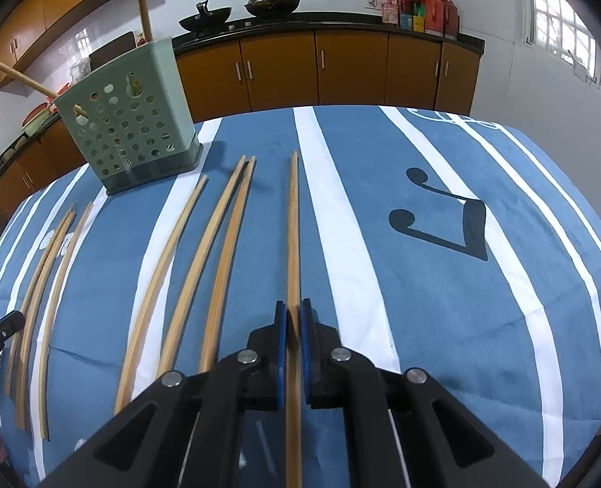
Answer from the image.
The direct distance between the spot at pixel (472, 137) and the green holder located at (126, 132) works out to 439 mm.
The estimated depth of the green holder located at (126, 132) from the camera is 176 mm.
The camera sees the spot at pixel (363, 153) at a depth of 229 mm.
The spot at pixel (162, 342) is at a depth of 119 mm.
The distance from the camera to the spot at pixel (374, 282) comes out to 139 mm.
